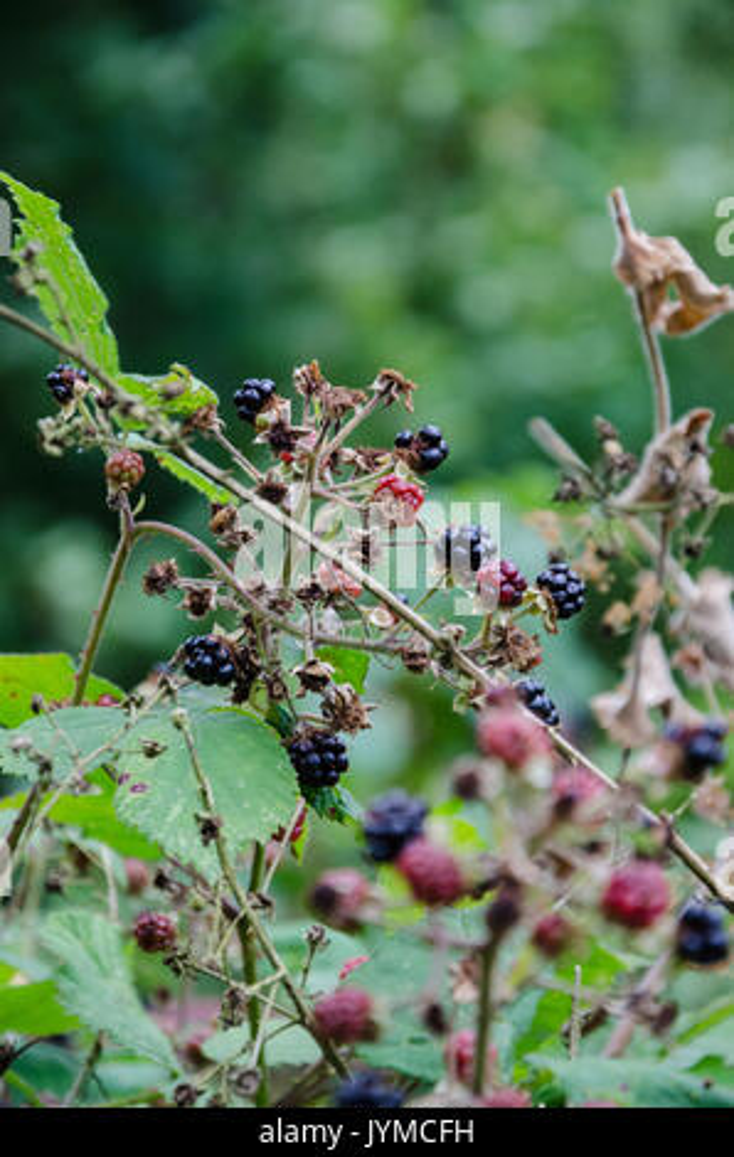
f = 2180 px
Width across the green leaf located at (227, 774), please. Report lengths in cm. Roughly 4.6 cm.
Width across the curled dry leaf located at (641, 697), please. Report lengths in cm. Roughly 2.0 cm.
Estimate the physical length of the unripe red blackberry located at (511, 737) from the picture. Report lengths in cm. I'd say 1.5 cm.
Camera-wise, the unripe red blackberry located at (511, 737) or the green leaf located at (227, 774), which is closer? the unripe red blackberry
